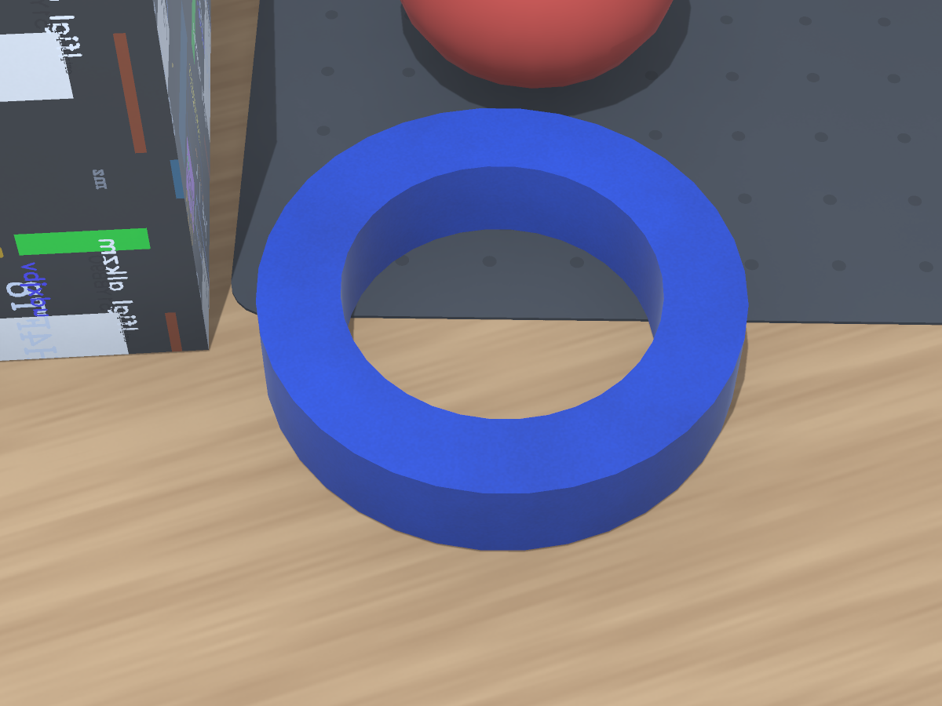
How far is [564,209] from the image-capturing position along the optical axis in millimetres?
489

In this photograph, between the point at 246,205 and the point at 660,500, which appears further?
the point at 246,205

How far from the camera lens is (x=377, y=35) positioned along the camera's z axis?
54.2cm

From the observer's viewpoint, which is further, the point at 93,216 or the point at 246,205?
the point at 246,205

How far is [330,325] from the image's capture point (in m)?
0.45

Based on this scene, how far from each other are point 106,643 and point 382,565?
0.06 meters

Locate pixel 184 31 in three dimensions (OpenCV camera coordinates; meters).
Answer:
(-0.067, -0.075, 0.454)

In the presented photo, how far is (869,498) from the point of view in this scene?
17.90 inches

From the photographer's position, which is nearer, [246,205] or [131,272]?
[131,272]

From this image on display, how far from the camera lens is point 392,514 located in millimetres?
442

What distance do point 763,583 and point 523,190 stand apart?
11.7 cm

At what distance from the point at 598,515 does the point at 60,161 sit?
142mm

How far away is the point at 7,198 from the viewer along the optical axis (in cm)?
42.8

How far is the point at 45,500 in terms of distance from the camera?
1.482 feet

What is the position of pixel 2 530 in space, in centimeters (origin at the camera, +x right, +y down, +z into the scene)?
(-10.7, 4.1, 44.7)

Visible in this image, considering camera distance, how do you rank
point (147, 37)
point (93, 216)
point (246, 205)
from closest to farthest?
1. point (147, 37)
2. point (93, 216)
3. point (246, 205)

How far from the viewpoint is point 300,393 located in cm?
44.0

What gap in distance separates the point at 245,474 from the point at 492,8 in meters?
0.13

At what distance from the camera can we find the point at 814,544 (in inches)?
17.59

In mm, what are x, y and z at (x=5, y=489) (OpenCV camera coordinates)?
(-108, 32, 453)

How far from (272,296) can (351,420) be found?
4.0cm

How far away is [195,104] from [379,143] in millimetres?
46

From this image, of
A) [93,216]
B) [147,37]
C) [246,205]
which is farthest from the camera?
[246,205]
